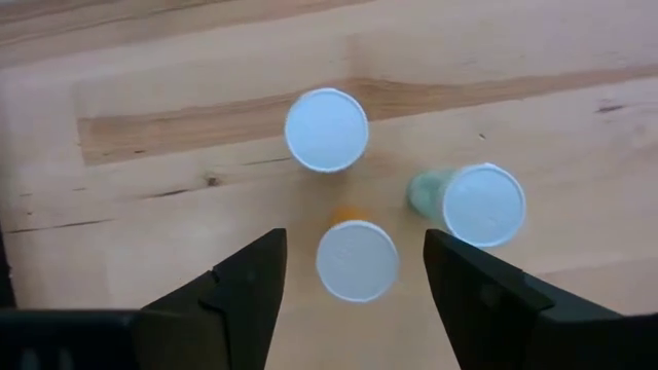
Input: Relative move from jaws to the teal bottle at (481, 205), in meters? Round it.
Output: right 0.04 meters / up 0.02 meters / back 0.00 meters
